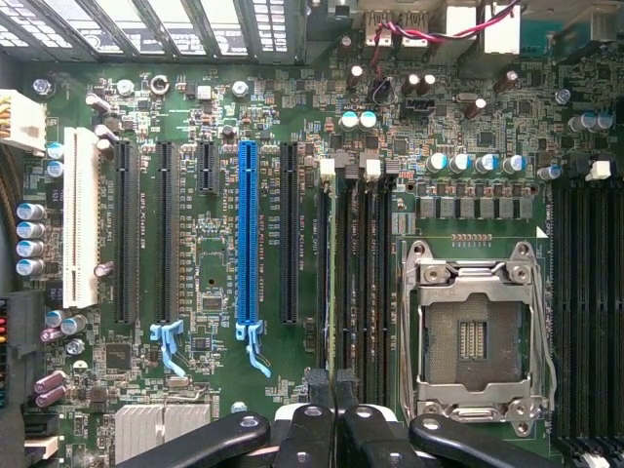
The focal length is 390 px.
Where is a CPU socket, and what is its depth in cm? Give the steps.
Pixel: (473, 336)
Edge pixels: (475, 260), (475, 421)
Size in pixels = 421 - 260 = 161 px
Real size ≈ 8.3 cm
Distance from the camera = focal length × real size / size in pixels = 390 × 8.3 / 161 = 20.1 cm
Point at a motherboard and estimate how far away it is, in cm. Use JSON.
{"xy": [214, 245], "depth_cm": 19.6}
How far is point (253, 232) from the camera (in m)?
0.191
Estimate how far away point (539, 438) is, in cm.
20.2
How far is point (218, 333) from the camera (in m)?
0.196
